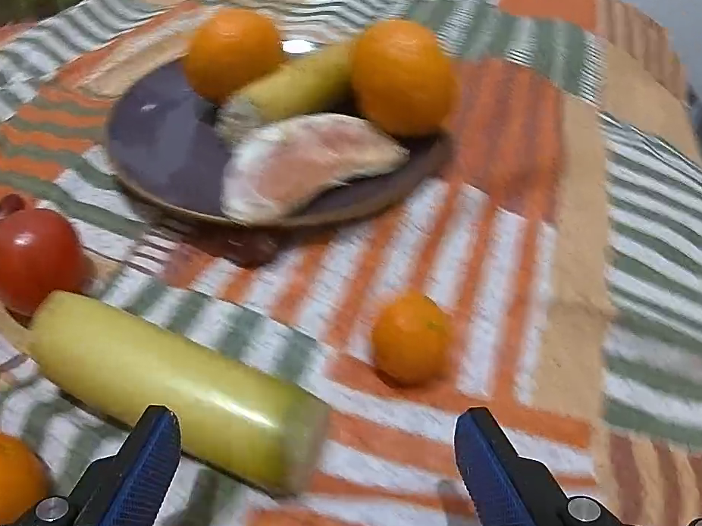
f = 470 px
Query: If the small mandarin at (410,337) and the red tomato at (35,258) traded places in a tray, with the small mandarin at (410,337) moving to where the red tomato at (35,258) is, which way in the image would the small mandarin at (410,337) move, right or left?
1) right 2) left
Result: 2
Query: Suppose someone mistakenly exchanged the positions of the small mandarin at (410,337) and the red tomato at (35,258). Would the small mandarin at (410,337) end up on the left or right of the red tomato at (35,258) from this camera's view?
1) right 2) left
Result: 2
Query: If each object's y is its pixel distance from the top edge of the image, which is farther from zero, the small mandarin at (410,337) or the red tomato at (35,258)?
1) the small mandarin 2) the red tomato
Result: 1
Query: Reading the image from its top edge downward, does the red tomato at (35,258) come before the small mandarin at (410,337)?
1) no 2) yes
Result: 2
Query: If the dark plate at (162,146) slid sideways at a constant speed, which way, right or left, would get it out of the photo later?
1) right 2) left
Result: 1
Query: If every pixel's x were replaced by width minus x, which side would the dark plate at (162,146) land on, right or left?
1) left 2) right
Result: 2
